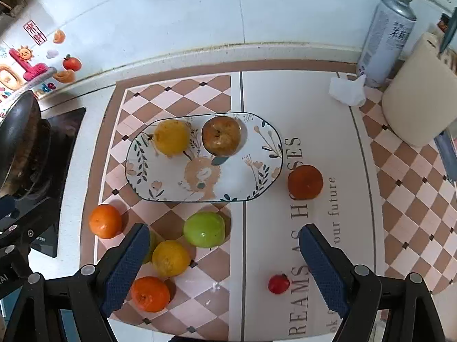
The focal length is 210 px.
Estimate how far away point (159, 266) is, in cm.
27.9
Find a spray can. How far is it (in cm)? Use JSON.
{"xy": [386, 41], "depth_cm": 26.4}
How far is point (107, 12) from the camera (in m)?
0.303
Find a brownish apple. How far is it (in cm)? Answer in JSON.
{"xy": [221, 135], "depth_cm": 32.2}
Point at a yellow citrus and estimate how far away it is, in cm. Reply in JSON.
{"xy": [171, 137], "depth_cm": 33.7}
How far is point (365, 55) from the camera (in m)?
0.338
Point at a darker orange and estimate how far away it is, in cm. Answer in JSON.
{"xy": [305, 182], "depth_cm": 29.2}
